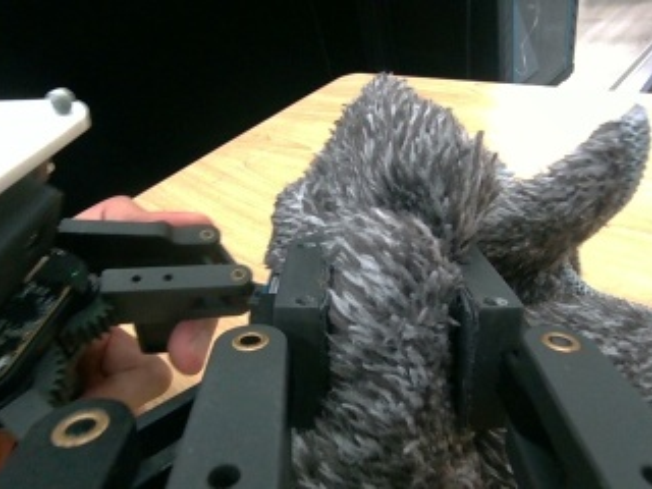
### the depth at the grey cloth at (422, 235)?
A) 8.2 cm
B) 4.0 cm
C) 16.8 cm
A)

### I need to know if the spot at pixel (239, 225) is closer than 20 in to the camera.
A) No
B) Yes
B)

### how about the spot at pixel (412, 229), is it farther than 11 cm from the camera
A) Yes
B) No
B)

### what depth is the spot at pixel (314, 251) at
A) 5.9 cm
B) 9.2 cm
B)

